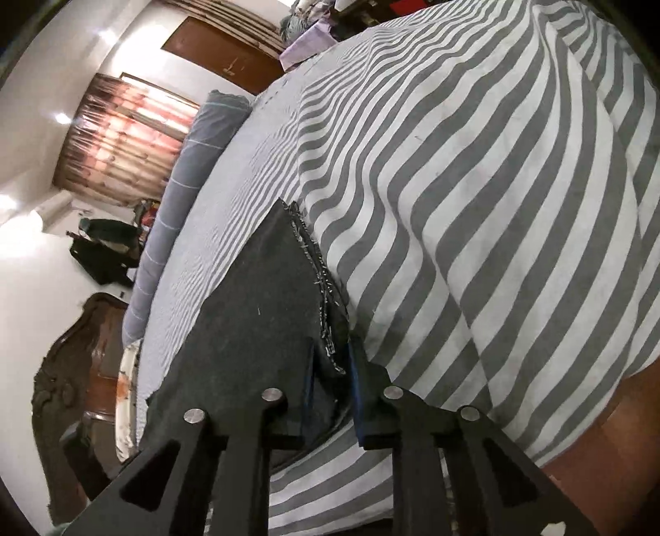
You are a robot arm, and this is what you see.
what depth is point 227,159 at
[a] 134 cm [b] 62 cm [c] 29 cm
b
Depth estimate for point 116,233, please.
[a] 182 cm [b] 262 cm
a
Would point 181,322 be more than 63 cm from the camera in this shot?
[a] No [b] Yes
a
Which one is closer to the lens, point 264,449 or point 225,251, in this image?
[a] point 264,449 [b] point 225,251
a
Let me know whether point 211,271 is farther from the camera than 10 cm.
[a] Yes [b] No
a
